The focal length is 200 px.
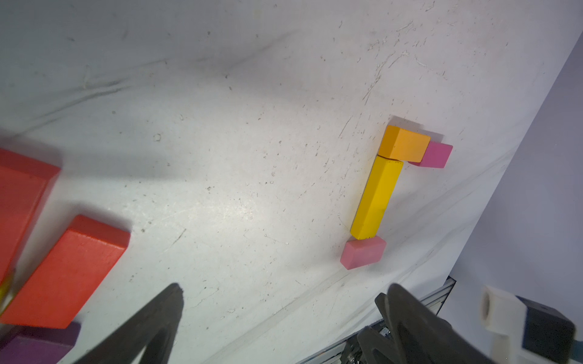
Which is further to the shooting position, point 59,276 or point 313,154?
point 313,154

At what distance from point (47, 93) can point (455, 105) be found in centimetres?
36.3

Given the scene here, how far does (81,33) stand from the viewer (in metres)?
0.091

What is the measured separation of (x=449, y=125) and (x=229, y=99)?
0.929ft

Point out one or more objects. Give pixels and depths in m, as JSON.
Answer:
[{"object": "magenta block", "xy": [436, 154], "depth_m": 0.246}, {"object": "orange block", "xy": [404, 143], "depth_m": 0.207}]

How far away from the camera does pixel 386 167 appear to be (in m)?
0.210

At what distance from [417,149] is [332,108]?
12.0 centimetres

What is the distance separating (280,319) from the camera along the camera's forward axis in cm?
24.4

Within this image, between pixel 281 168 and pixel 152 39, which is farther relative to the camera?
pixel 281 168

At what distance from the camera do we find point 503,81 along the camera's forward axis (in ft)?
0.953

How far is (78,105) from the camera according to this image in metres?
0.099

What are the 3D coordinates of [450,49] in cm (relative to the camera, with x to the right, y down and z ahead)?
(17.0, -12.6, 21.2)

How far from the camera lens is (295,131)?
0.527 feet

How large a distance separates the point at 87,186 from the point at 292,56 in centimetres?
14.2

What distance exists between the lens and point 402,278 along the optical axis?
0.382m

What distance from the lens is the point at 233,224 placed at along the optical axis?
0.165m

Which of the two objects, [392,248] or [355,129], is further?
[392,248]

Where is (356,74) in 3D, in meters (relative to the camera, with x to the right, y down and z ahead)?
(0.057, -0.081, 0.168)
